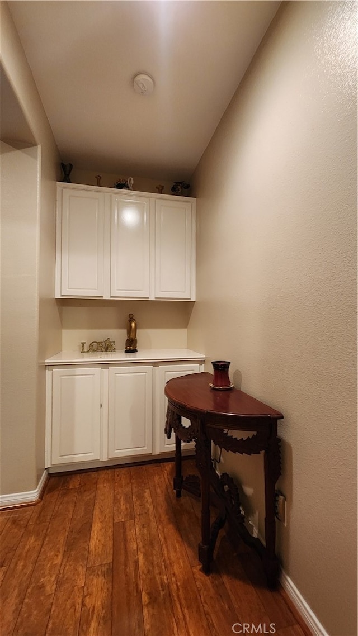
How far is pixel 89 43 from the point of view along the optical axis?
4.47 feet

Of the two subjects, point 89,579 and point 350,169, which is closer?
point 350,169

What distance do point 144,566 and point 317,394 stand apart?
1166mm

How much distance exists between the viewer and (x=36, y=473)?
1.69 meters

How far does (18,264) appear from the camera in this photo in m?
1.65

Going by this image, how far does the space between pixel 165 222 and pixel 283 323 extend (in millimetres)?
1705

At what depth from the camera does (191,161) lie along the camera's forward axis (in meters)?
2.39

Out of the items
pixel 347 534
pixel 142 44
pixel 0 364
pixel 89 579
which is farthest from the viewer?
pixel 0 364

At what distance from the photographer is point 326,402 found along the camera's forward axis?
0.91 metres

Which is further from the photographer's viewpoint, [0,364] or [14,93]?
[0,364]

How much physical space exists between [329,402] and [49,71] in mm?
2290

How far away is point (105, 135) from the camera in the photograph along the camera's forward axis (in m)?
2.05

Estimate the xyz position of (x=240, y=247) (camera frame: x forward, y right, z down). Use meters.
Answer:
(1.58, 0.38, -0.44)

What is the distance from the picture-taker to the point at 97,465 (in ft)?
6.77

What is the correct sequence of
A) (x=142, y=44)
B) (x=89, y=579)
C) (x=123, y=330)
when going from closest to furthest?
1. (x=89, y=579)
2. (x=142, y=44)
3. (x=123, y=330)

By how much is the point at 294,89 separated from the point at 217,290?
3.83 ft

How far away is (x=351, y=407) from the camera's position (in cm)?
81

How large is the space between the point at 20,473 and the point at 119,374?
2.89 ft

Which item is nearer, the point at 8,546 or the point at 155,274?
the point at 8,546

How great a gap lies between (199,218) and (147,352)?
1362 mm

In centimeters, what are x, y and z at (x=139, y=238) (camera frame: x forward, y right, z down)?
(237, -37, -75)

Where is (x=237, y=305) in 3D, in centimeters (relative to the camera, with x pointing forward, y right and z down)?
(161, 37, -8)

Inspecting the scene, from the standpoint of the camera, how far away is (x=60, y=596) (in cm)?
109
